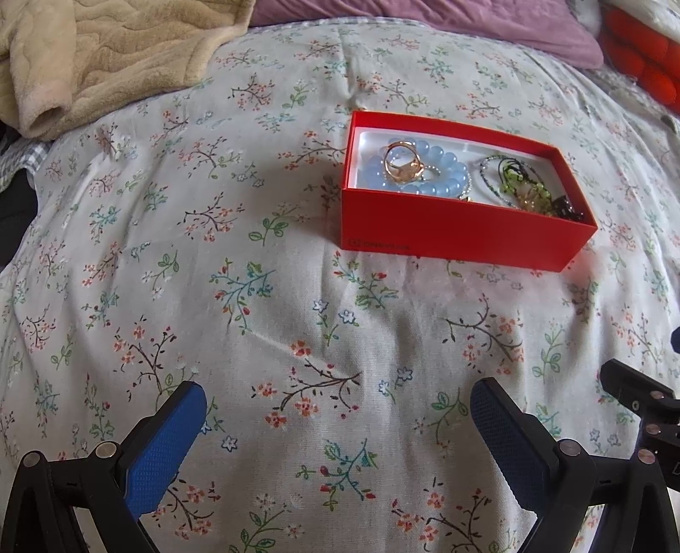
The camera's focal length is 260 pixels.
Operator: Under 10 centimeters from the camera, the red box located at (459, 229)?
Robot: No.
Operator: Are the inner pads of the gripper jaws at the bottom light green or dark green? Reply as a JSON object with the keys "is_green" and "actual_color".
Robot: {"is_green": false, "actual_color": "blue"}
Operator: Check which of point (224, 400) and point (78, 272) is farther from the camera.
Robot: It would be point (78, 272).
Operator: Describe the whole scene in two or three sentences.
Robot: An open red box holding beaded jewelry sits on a light bedspread printed with small flowers and branches. A fluffy beige blanket and a purple cloth lie along the top of the view. The dark jaws of a gripper reach in from the bottom.
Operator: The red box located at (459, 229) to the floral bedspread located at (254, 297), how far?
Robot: I get 13.7 centimeters.
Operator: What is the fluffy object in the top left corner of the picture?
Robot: It is a beige blanket or similar plush fabric.
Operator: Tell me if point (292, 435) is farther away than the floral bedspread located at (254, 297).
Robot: No.
